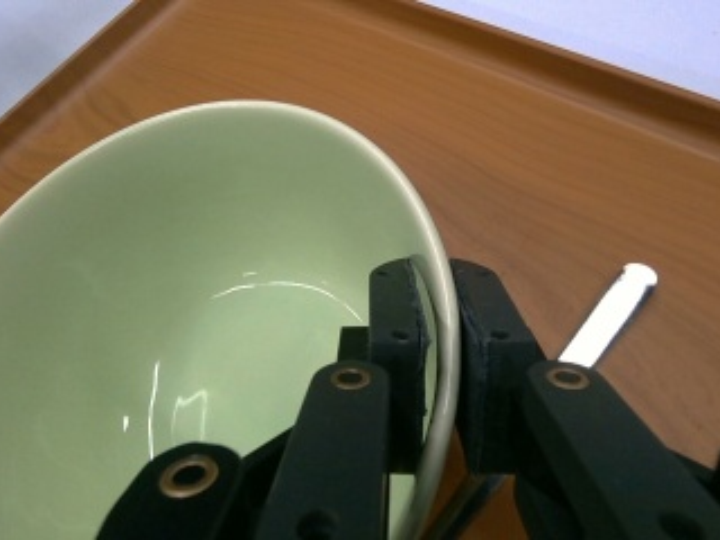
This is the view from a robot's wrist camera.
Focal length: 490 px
Prompt: Which is nearer to the camera, would you say: point x=271, y=280 or the point located at x=606, y=316?
Response: point located at x=606, y=316

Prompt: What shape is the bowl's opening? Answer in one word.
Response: Round

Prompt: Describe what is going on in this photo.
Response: A black gripper is holding the rim of a pale green bowl between its two fingers. The bowl is on a brown wood-look tray, and a shiny metal handle of some kind lies partly hidden behind the gripper. Beyond the tray's raised edge is a pale surface.

Prompt: Which one's further back, point x=462, y=75 or point x=61, y=122?
Response: point x=61, y=122

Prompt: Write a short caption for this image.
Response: Gripper pinching a bowl's rim

Prompt: What is the direct line distance between the point located at x=606, y=316 and point x=3, y=151, in centimeters? Digits only.
Response: 28.7

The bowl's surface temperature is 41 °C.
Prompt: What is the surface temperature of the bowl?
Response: The bowl's surface temperature is 41 °C.

